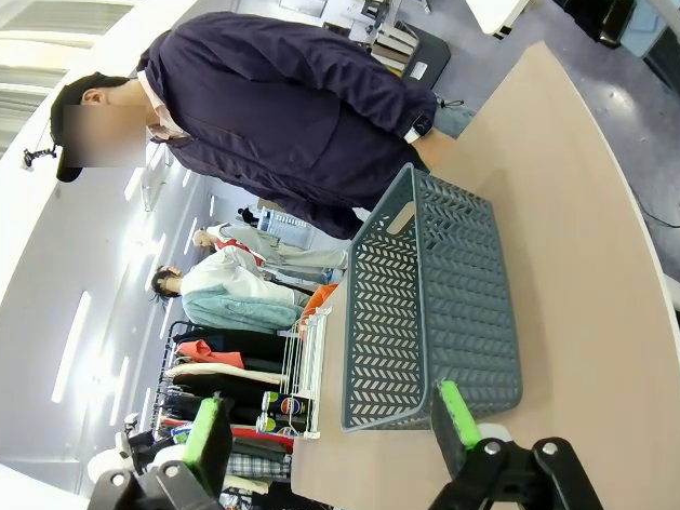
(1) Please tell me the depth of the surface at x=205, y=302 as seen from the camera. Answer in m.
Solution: 1.775 m
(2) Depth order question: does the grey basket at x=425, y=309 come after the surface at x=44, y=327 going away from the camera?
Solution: no
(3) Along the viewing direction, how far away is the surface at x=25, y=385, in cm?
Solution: 212.0 cm
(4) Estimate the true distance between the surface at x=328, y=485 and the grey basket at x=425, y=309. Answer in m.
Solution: 0.698 m
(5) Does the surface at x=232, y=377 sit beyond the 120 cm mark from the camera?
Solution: yes
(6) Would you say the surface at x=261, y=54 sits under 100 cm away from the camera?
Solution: yes
